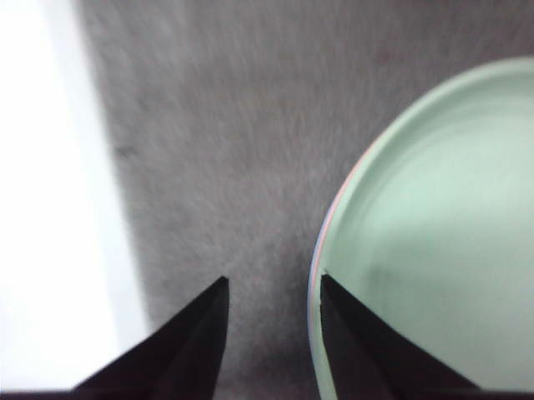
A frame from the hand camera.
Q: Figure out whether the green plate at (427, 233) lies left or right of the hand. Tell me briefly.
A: Confirmed: right.
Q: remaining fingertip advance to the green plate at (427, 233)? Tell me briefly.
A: Still 2.0 inches.
